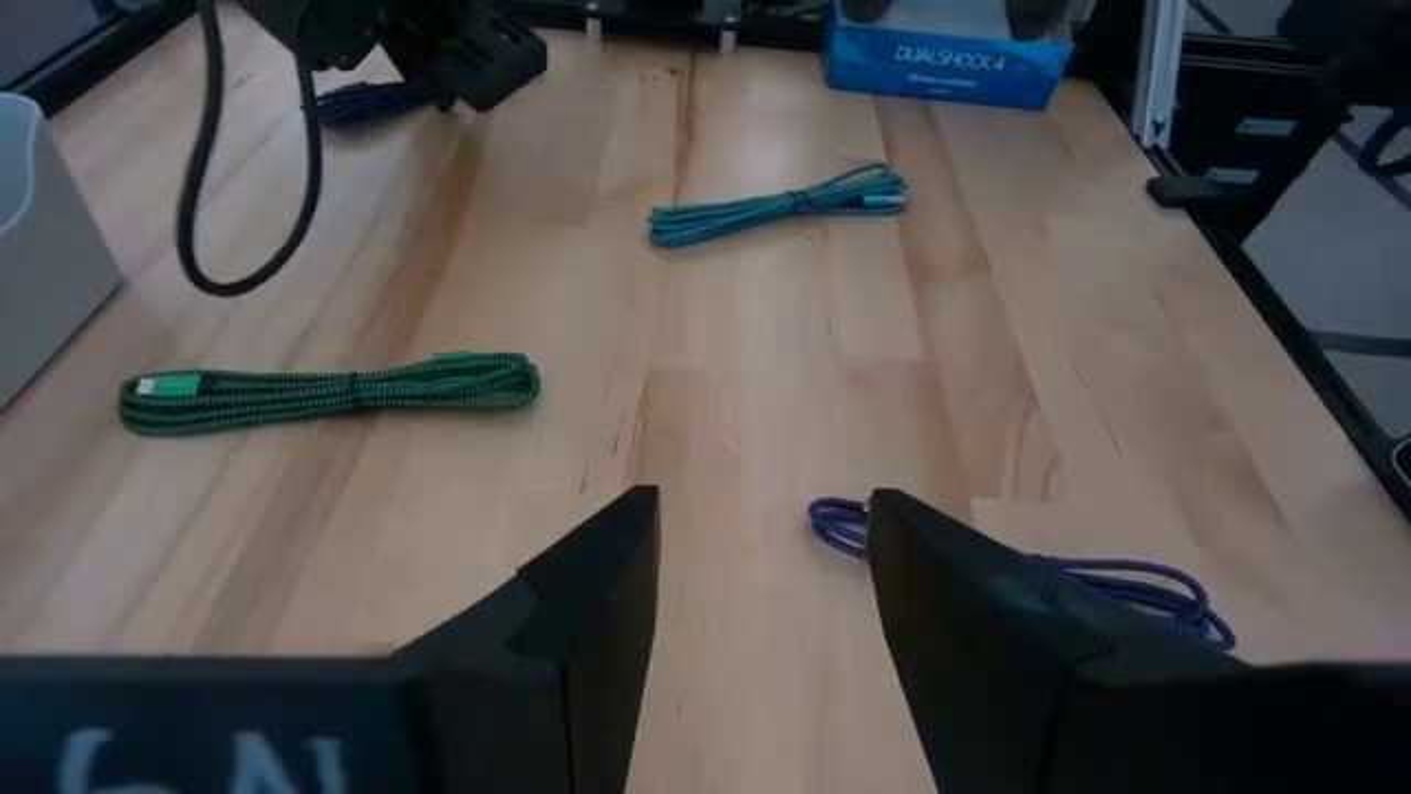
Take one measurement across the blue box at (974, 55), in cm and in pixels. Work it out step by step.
True size ≈ 18.2 cm
Edges: (825, 55), (1070, 55)
Size in pixels = 1070 - 825 = 245 px
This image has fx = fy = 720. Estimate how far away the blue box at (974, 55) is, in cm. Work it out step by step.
Depth = focal length × true size / size in pixels = 720 × 18.2 / 245 = 53.5 cm
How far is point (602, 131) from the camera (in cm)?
48.5
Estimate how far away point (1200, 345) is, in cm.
38.3
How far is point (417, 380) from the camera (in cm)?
30.8
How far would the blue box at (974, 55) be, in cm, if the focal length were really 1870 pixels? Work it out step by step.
Depth = focal length × true size / size in pixels = 1870 × 18.2 / 245 = 138.9 cm
